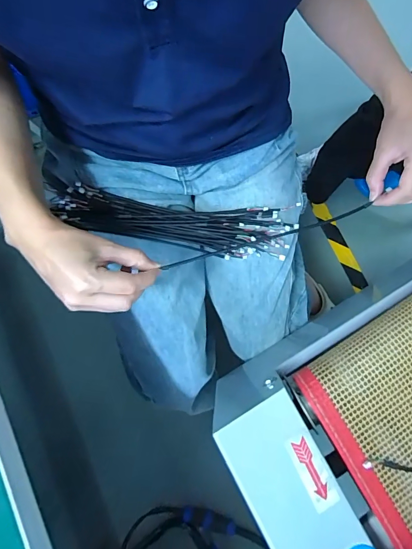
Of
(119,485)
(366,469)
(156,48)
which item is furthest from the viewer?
(119,485)

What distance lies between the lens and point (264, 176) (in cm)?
45.0

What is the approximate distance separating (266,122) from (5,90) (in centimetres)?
28.8

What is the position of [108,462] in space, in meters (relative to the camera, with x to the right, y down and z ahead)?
(-0.231, 0.444, 1.002)

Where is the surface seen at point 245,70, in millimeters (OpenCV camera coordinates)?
(41, -212, 322)

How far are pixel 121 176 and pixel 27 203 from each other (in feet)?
0.457

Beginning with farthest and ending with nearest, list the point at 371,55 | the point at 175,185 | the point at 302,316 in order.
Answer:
the point at 302,316, the point at 175,185, the point at 371,55

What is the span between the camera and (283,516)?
0.376m

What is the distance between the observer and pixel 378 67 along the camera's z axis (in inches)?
12.64

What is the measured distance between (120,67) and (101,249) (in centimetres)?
16.4

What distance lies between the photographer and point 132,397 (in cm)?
108.5

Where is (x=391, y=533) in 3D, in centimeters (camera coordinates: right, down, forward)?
(18.9, 25.1, 38.5)

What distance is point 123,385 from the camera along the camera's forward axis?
108.9 cm

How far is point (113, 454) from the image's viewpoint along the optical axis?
1014mm

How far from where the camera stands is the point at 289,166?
0.474 metres

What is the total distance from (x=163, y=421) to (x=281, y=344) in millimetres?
643

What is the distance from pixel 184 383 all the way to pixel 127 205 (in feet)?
0.853

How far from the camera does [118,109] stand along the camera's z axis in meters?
0.327

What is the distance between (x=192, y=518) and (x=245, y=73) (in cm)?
102.7

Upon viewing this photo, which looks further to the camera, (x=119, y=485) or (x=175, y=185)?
(x=119, y=485)

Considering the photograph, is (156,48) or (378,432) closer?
(156,48)

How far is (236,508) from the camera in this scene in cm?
98.5
